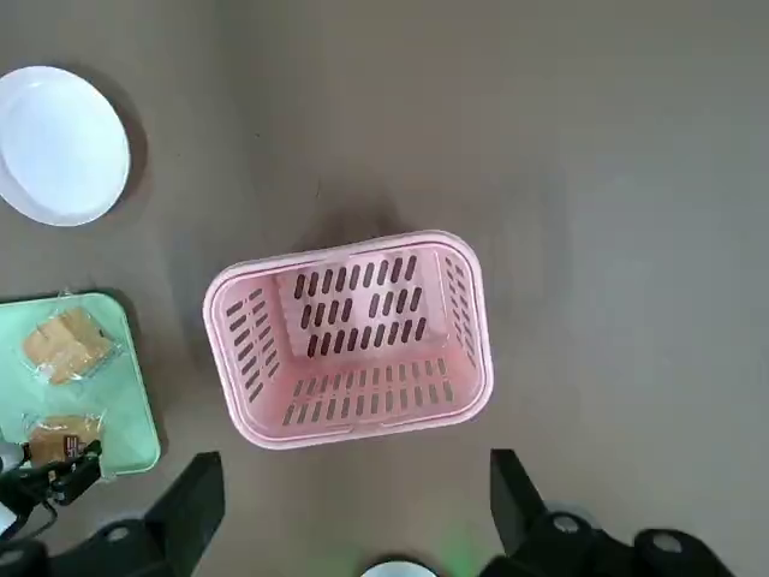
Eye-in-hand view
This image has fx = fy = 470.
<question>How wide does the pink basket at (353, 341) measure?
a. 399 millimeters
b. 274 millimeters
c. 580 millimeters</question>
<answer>b</answer>
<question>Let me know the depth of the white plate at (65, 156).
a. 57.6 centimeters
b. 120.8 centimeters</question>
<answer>a</answer>
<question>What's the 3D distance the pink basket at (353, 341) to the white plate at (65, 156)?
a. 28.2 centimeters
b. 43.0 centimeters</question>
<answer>b</answer>
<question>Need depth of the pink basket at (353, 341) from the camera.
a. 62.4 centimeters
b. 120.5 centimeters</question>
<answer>a</answer>
